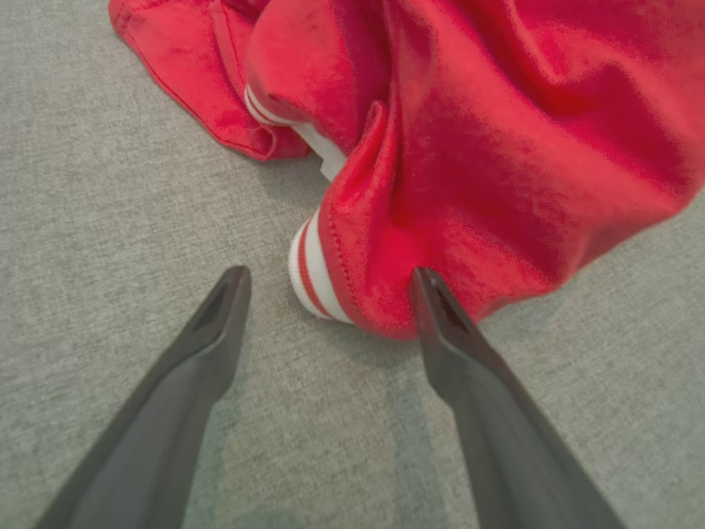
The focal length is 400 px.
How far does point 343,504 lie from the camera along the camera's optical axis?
0.09m

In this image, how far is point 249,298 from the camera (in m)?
0.10

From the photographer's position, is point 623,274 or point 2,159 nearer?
point 2,159

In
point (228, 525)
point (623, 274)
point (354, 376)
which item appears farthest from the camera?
point (623, 274)

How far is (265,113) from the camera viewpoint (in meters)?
0.12

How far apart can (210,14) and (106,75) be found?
0.05m

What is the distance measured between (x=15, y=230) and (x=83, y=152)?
0.03 meters

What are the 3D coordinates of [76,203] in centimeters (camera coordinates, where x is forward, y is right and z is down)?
(10.8, -7.9, -1.7)

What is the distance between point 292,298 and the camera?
0.370 ft

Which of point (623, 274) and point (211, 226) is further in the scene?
point (623, 274)

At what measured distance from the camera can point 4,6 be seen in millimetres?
137

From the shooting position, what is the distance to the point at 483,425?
0.234ft

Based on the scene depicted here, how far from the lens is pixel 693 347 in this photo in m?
0.15

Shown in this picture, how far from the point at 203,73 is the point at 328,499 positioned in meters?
0.14

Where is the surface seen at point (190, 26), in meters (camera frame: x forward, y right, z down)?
(0.147, -0.062, -0.092)

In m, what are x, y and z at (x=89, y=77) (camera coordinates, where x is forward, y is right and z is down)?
(0.130, -0.091, -0.065)

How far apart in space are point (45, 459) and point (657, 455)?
0.17 m

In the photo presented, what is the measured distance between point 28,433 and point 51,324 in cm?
2.5

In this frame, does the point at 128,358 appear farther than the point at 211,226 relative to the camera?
No

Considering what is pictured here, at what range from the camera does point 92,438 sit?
0.09 metres

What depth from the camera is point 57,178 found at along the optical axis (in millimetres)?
110

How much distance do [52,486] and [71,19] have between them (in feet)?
0.53

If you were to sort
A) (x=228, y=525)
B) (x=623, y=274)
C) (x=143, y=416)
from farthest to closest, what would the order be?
(x=623, y=274)
(x=228, y=525)
(x=143, y=416)
